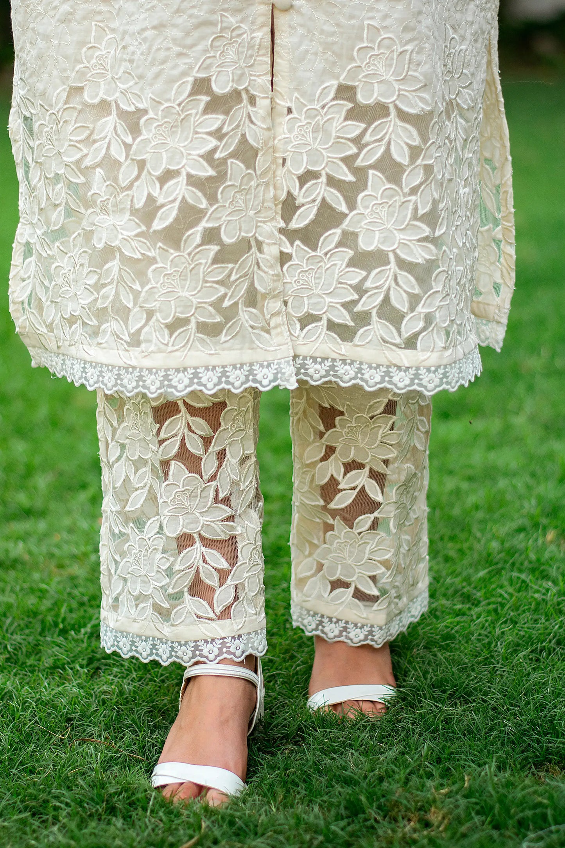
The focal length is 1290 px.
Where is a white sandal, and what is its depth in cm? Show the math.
Pixel: (212, 771)
Endpoints: (195, 783), (257, 657)
Size in the image = sqrt((257 - 195)**2 + (783 - 657)**2) = 140 px
Actual size ~ 14.1 cm
Distance = focal length * actual size / size in the image = 1290 * 14.1 / 140 = 129.9 cm
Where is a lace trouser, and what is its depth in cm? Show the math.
Pixel: (222, 516)
Endpoints: (103, 544), (425, 493)
Size in the image = sqrt((425 - 103)**2 + (544 - 493)**2) = 326 px
Actual size ~ 33.8 cm
Distance = focal length * actual size / size in the image = 1290 * 33.8 / 326 = 133.7 cm
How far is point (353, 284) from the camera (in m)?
1.241
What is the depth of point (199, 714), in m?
1.314
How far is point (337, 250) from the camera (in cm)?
123.9
